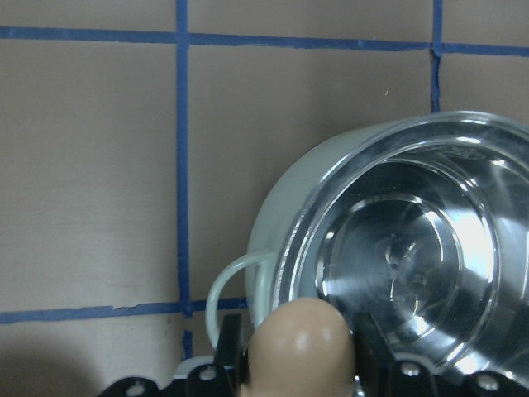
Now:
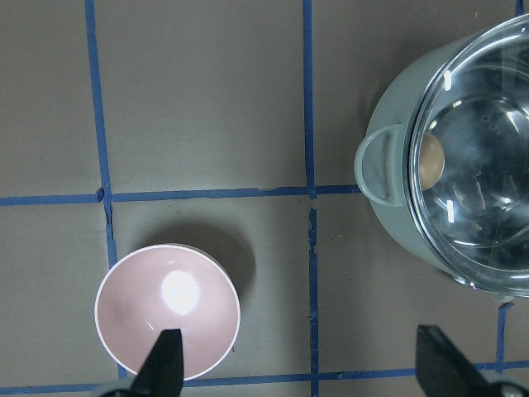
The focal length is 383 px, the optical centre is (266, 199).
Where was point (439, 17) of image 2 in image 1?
[341, 96]
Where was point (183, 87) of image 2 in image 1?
[8, 173]
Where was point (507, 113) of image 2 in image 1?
[422, 216]
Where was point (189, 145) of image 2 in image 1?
[14, 249]
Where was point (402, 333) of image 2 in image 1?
out of view
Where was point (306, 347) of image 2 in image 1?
out of view
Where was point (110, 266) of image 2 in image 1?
out of view
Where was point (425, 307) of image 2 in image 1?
out of view
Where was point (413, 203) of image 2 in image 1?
hidden
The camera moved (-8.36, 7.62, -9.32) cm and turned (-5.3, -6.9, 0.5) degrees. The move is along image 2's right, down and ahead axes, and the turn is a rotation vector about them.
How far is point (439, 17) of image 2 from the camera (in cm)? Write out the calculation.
Match in image 1: (341, 96)
Lens distortion: small
Corrected for the turn = (341, 96) rotated by (5.3, 6.9, -0.5) degrees = (392, 52)
Shift in x = 392 - 439 = -47 px
Pixels from centre = 392 - 266 = 126 px
Depth = (focal length · move right - pixels from centre · move ahead) / shift = (383 · (-8.36) - 126 · (-9.32)) / (-47) = (-3201.88 - (-1174.32)) / (-47) = -2027.56 / (-47) = 43.1 cm
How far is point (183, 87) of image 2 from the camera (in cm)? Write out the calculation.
Match in image 1: (8, 173)
Lens distortion: small
Corrected for the turn = (8, 173) rotated by (5.3, 6.9, -0.5) degrees = (68, 142)
Shift in x = 68 - 183 = -115 px
Pixels from centre = 68 - 266 = -198 px
Depth = (focal length · move right - pixels from centre · move ahead) / shift = (383 · (-8.36) - (-198) · (-9.32)) / (-115) = (-3201.88 - 1845.36) / (-115) = -5047.24 / (-115) = 43.9 cm
